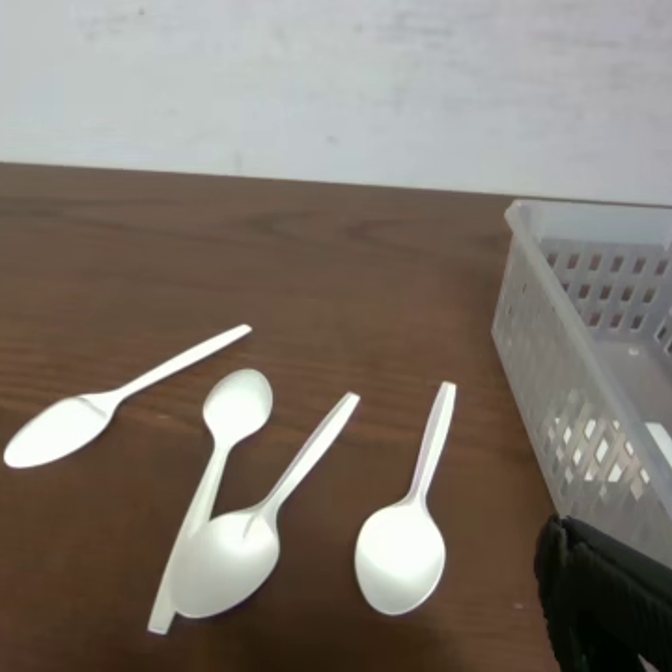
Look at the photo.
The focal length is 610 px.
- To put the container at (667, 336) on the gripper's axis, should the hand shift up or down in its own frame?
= down
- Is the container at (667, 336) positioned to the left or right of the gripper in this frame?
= right
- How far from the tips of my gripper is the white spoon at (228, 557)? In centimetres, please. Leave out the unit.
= 17.5
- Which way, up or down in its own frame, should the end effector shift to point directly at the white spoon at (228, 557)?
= down
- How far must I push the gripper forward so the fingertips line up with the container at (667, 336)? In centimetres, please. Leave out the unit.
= 26.1
